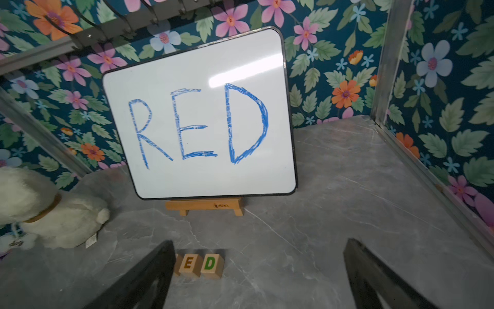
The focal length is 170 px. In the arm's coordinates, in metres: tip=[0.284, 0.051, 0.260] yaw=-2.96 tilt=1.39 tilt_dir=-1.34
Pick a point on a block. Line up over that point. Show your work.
Block: pixel (211, 269)
Where the gripper would land: below the image
Offset right in the image: about -0.141 m
Offset up in the image: about 0.083 m
Image right, in the arm's axes = (cos(yaw), sin(yaw)) = (cos(-2.96), sin(-2.96)) = (-0.984, -0.181)
Image up, in the arm's axes = (-sin(yaw), cos(yaw)) = (0.181, -0.984)
Move = offset right * image right + offset up * image up = -0.141 * (-0.984, -0.181) + 0.083 * (0.181, -0.984) = (0.154, -0.056) m
New position = tip + move = (0.284, 0.051) + (0.154, -0.056) = (0.438, -0.005) m
Length of the move = sqrt(0.154^2 + (-0.056)^2) = 0.164 m
Lined up before the move (within 0.02 m)? 0.164 >= 0.02, so no
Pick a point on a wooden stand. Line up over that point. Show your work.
Wooden stand: pixel (184, 205)
Where the gripper would land: below the image
Offset right in the image: about -0.225 m
Offset up in the image: about 0.206 m
Image right, in the arm's axes = (cos(yaw), sin(yaw)) = (cos(-2.96), sin(-2.96)) = (-0.984, -0.181)
Image up, in the arm's axes = (-sin(yaw), cos(yaw)) = (0.181, -0.984)
Move = offset right * image right + offset up * image up = -0.225 * (-0.984, -0.181) + 0.206 * (0.181, -0.984) = (0.259, -0.162) m
New position = tip + move = (0.284, 0.051) + (0.259, -0.162) = (0.543, -0.111) m
Length of the move = sqrt(0.259^2 + (-0.162)^2) = 0.305 m
Lined up before the move (within 0.02 m)? 0.305 >= 0.02, so no
